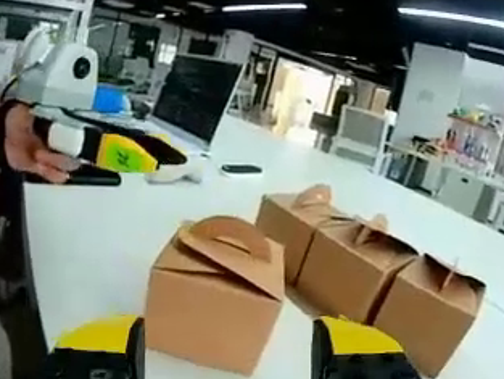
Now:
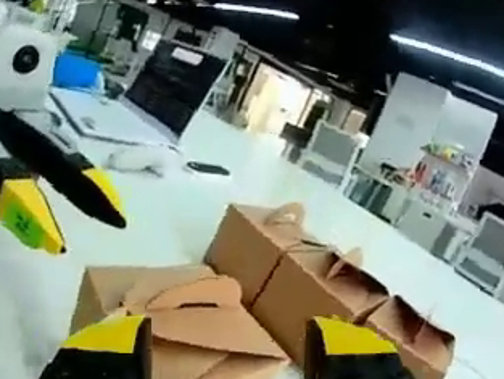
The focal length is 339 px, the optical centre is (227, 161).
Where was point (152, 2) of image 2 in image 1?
[161, 16]
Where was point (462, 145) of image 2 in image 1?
[488, 106]
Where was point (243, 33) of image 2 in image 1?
[256, 31]
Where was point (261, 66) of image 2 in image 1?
[280, 61]
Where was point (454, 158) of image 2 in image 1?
[482, 120]
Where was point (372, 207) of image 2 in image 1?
[411, 182]
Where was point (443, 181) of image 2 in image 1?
[476, 144]
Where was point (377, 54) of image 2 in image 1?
[390, 29]
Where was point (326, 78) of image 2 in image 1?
[344, 61]
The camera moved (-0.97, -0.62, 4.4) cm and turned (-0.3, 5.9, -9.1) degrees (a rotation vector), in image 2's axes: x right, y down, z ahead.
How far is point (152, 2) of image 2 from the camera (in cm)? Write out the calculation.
Same point in image 1: (161, 16)
Lens distortion: too large to triangulate
Depth: about 531.6 cm
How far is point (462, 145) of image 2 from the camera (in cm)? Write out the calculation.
Same point in image 1: (488, 106)
Lens distortion: too large to triangulate
Depth: about 345.4 cm
